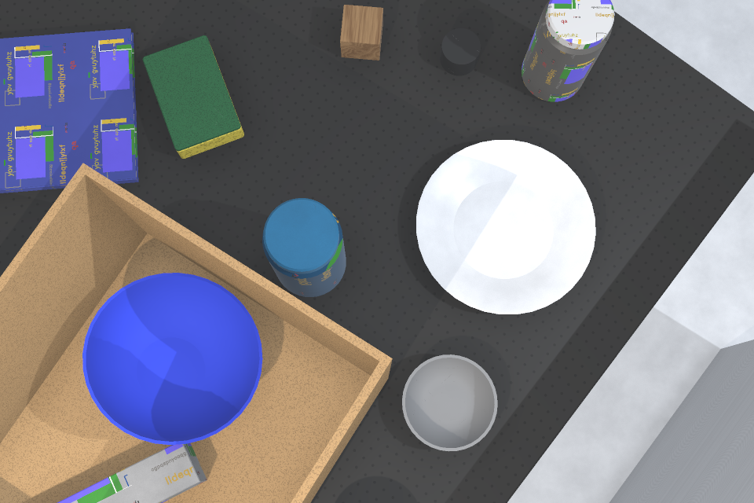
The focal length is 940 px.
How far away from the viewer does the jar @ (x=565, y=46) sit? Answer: 35.0 inches
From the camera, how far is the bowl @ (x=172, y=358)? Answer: 37.2 inches
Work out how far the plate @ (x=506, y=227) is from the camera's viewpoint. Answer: 38.8 inches
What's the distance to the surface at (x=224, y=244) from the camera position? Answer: 38.8 inches
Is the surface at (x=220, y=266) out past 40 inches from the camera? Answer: no
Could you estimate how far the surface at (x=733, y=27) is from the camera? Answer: 74.4 inches
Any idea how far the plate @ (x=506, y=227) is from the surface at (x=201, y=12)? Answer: 16.1 inches
